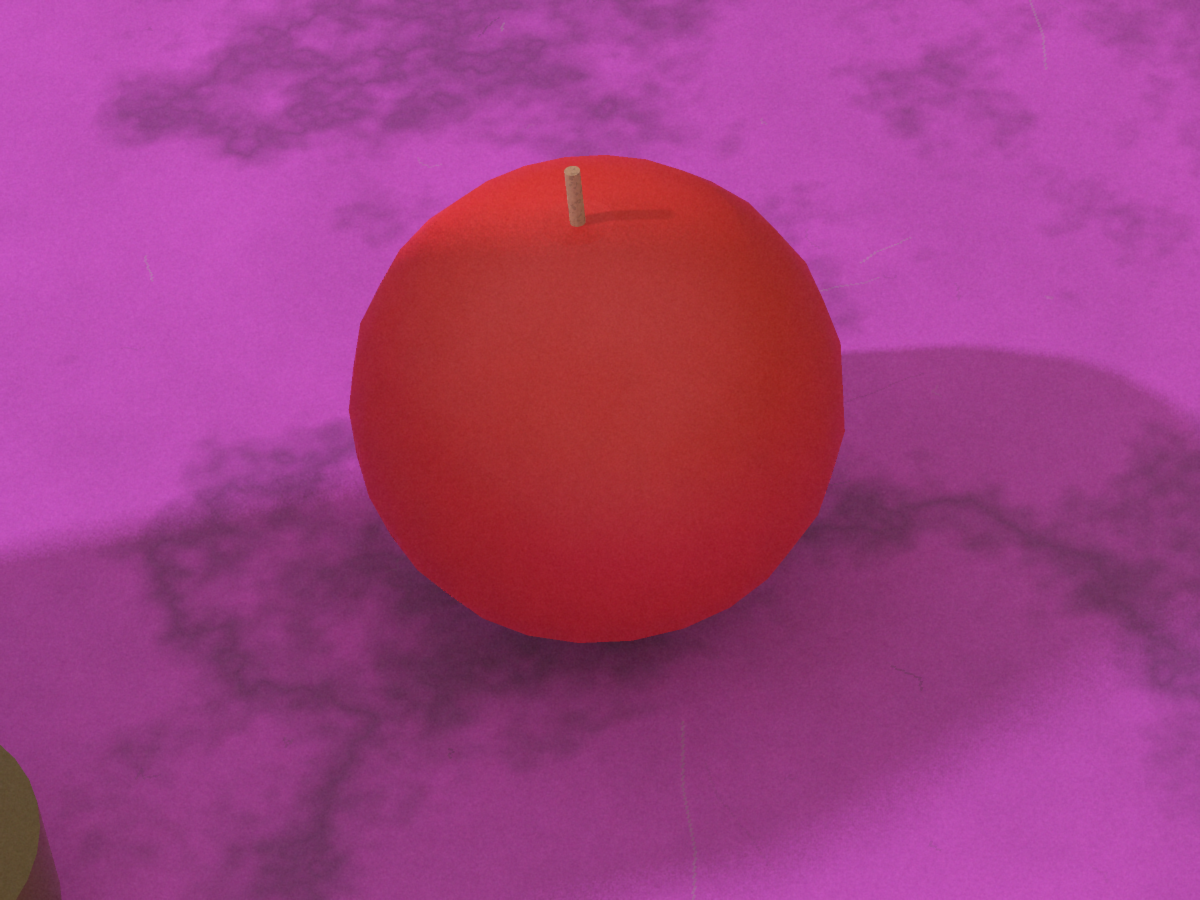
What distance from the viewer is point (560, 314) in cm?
55.8

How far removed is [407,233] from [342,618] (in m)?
0.10

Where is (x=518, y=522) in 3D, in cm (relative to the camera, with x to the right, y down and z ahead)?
(-1.3, 1.1, 56.2)

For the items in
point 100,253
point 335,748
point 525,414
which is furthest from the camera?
point 100,253

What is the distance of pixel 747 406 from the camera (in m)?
0.56

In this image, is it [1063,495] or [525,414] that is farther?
[1063,495]

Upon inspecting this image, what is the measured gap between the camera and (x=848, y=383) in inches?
25.55

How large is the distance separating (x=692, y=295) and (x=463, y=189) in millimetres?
146

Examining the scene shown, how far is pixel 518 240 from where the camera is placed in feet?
1.87

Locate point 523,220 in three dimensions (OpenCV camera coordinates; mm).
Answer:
(-12, -36, 572)

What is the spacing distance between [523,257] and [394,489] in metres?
0.04

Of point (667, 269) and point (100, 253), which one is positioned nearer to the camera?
point (667, 269)

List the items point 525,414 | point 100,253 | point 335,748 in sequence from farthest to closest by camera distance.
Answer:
point 100,253
point 335,748
point 525,414

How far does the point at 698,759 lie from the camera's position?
1.918 ft

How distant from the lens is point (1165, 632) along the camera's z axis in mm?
597

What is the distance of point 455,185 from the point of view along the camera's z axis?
70.1 cm

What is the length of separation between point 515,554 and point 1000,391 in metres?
0.12

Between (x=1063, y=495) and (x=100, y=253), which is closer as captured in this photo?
(x=1063, y=495)

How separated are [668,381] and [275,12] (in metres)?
0.22

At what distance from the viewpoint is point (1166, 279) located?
2.175 feet

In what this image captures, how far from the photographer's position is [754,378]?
22.16 inches

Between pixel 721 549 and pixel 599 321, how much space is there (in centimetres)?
4.2

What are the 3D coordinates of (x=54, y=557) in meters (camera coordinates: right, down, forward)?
(-0.095, 0.019, 0.633)
